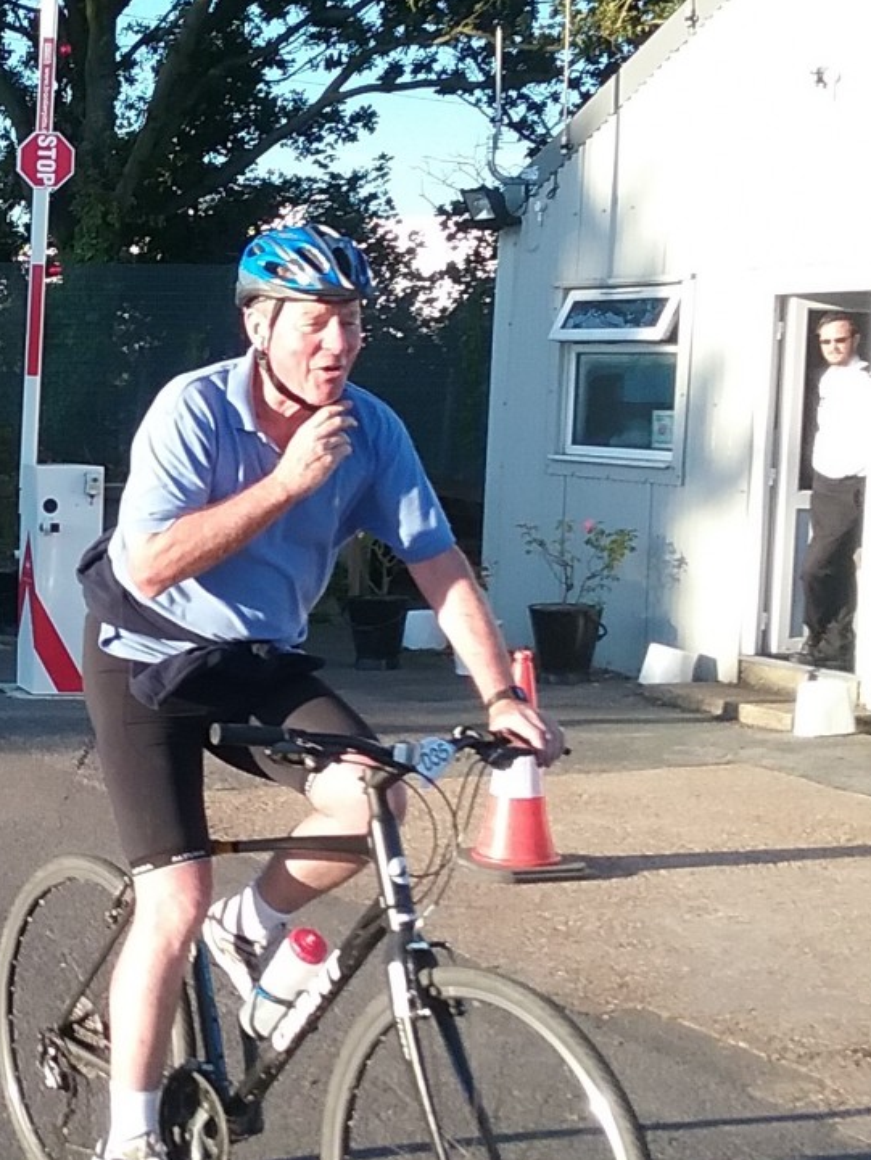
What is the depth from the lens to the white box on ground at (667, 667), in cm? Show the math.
Opposite edges: (641, 664), (695, 664)
Physical size parallel to the image plane ~ 32.1 cm
Apparent size = 695 - 641 = 54 px
Focal length ~ 2030 px
Depth = focal length * physical size / apparent size = 2030 * 32.1 / 54 = 1206.7 cm
